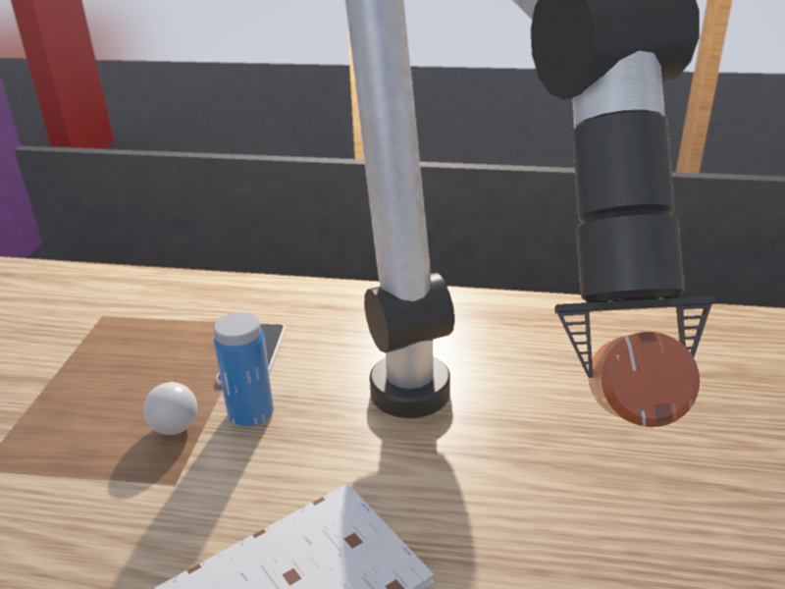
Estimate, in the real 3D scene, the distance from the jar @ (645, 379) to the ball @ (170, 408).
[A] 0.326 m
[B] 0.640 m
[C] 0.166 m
B
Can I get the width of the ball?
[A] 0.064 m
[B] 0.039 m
A
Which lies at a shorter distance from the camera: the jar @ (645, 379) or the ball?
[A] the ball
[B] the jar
B
